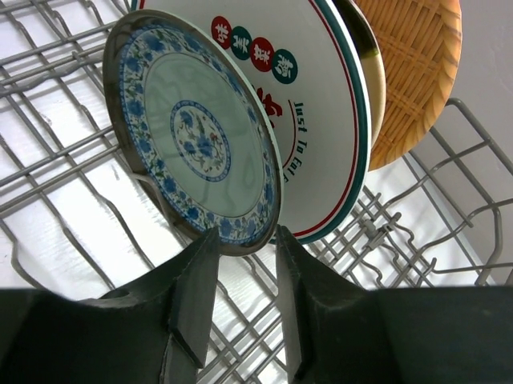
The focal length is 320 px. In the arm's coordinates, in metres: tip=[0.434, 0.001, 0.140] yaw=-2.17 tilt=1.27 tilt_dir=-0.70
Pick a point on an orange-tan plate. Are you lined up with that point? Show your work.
Orange-tan plate: at (417, 72)
Where the gripper would land, going straight down: (212, 268)
Gap right in the image ≈ 0.100 m
Gap up in the image ≈ 0.102 m
Image right, in the arm's axes = (cos(yaw), sin(yaw)) = (cos(-2.17), sin(-2.17)) = (-0.564, -0.826)
Image up, in the arm's axes = (-sin(yaw), cos(yaw)) = (0.826, -0.564)
Move = gap right × image right + gap up × image up = 0.100 × (-0.564, -0.826) + 0.102 × (0.826, -0.564) = (0.028, -0.140) m
Target = tip + move = (0.434, 0.001) + (0.028, -0.140) = (0.462, -0.139) m
Distance to move = √(0.028² + (-0.140)²) = 0.143 m
Lined up (within 0.02 m)? 0.143 ≥ 0.02, so no
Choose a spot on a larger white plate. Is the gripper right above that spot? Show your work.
Larger white plate: at (321, 120)
Where the gripper would land, going straight down: (212, 268)
Gap right in the image ≈ 0.028 m
Gap up in the image ≈ 0.051 m
Image right, in the arm's axes = (cos(yaw), sin(yaw)) = (cos(-2.17), sin(-2.17)) = (-0.564, -0.826)
Image up, in the arm's axes = (-sin(yaw), cos(yaw)) = (0.826, -0.564)
Move = gap right × image right + gap up × image up = 0.028 × (-0.564, -0.826) + 0.051 × (0.826, -0.564) = (0.026, -0.052) m
Target = tip + move = (0.434, 0.001) + (0.026, -0.052) = (0.460, -0.051) m
Distance to move = √(0.026² + (-0.052)²) = 0.058 m
Lined up (within 0.02 m)? 0.058 ≥ 0.02, so no
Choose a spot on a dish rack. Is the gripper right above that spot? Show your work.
Dish rack: at (65, 184)
Where the gripper would land, going straight down: (212, 268)
Gap right in the image ≈ -0.111 m
Gap up in the image ≈ 0.054 m
Image right, in the arm's axes = (cos(yaw), sin(yaw)) = (cos(-2.17), sin(-2.17)) = (-0.564, -0.826)
Image up, in the arm's axes = (-sin(yaw), cos(yaw)) = (0.826, -0.564)
Move = gap right × image right + gap up × image up = -0.111 × (-0.564, -0.826) + 0.054 × (0.826, -0.564) = (0.107, 0.061) m
Target = tip + move = (0.434, 0.001) + (0.107, 0.061) = (0.541, 0.062) m
Distance to move = √(0.107² + 0.061²) = 0.123 m
Lined up (within 0.02 m)? 0.123 ≥ 0.02, so no
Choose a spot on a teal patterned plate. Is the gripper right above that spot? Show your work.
Teal patterned plate: at (196, 140)
Where the gripper would land, going straight down: (212, 268)
Gap right in the image ≈ -0.024 m
Gap up in the image ≈ 0.067 m
Image right, in the arm's axes = (cos(yaw), sin(yaw)) = (cos(-2.17), sin(-2.17)) = (-0.564, -0.826)
Image up, in the arm's axes = (-sin(yaw), cos(yaw)) = (0.826, -0.564)
Move = gap right × image right + gap up × image up = -0.024 × (-0.564, -0.826) + 0.067 × (0.826, -0.564) = (0.069, -0.018) m
Target = tip + move = (0.434, 0.001) + (0.069, -0.018) = (0.503, -0.017) m
Distance to move = √(0.069² + (-0.018)²) = 0.071 m
Lined up (within 0.02 m)? 0.071 ≥ 0.02, so no
